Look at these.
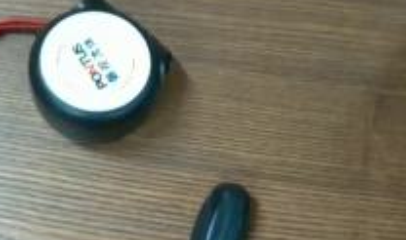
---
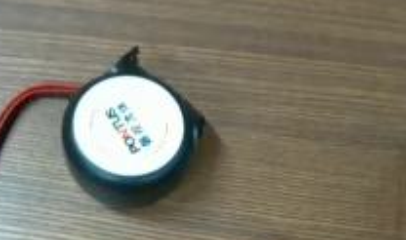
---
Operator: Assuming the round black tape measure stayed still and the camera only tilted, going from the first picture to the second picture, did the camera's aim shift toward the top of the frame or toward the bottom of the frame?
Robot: toward the top of the frame
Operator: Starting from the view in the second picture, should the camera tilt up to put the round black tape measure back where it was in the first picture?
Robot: no
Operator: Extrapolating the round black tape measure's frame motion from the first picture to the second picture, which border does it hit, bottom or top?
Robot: bottom
